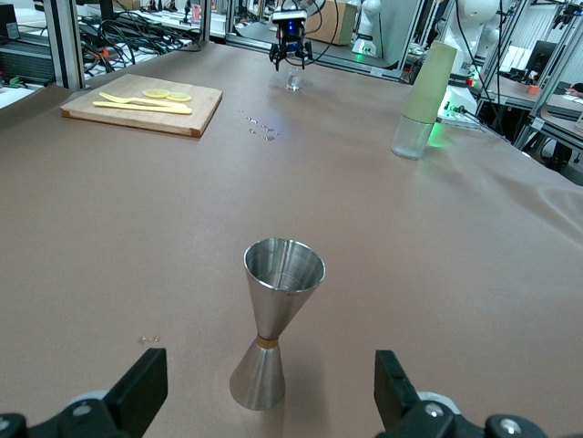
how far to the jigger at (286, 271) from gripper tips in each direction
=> It needs 0.5 centimetres right, 2.7 centimetres up and 6.0 centimetres forward.
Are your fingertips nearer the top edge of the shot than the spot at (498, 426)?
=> Yes.
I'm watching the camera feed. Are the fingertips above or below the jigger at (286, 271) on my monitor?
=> In the image, the fingertips are below the jigger at (286, 271).
